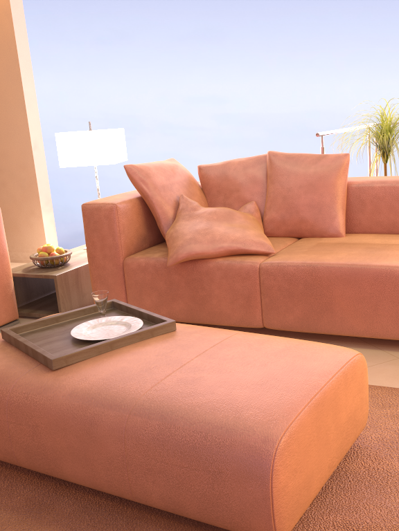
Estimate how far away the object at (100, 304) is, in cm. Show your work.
Endpoints: (102, 290), (102, 316)
Physical size ≈ 9.6 cm
Size in the image = 316 - 290 = 26 px
Focal length ≈ 610 px
Depth = focal length * physical size / size in the image = 610 * 9.6 / 26 = 225.2 cm
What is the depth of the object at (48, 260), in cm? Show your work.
Endpoints: (29, 258), (71, 253)
Physical size ≈ 24.5 cm
Size in the image = sqrt((71 - 29)^2 + (258 - 253)^2) = 42 px
Depth = focal length * physical size / size in the image = 610 * 24.5 / 42 = 355.8 cm
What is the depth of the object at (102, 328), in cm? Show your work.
Endpoints: (70, 333), (143, 322)
Physical size ≈ 24.9 cm
Size in the image = sqrt((143 - 70)^2 + (333 - 322)^2) = 74 px
Depth = focal length * physical size / size in the image = 610 * 24.9 / 74 = 205.3 cm
